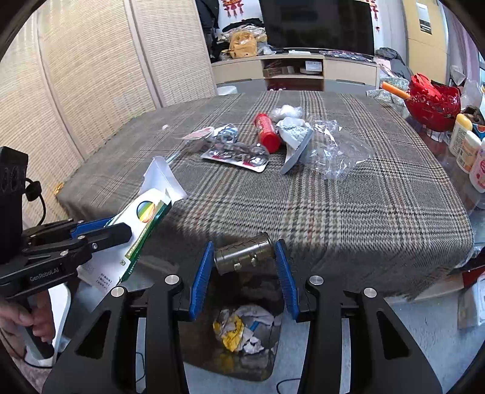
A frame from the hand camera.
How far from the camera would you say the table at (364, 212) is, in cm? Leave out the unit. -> 17.0
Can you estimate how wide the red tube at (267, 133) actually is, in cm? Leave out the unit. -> 2.7
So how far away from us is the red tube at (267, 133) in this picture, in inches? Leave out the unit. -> 9.9
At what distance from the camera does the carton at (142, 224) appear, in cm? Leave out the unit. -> 14.7
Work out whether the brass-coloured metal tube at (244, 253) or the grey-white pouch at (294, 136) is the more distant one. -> grey-white pouch
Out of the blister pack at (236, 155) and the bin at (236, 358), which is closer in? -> blister pack
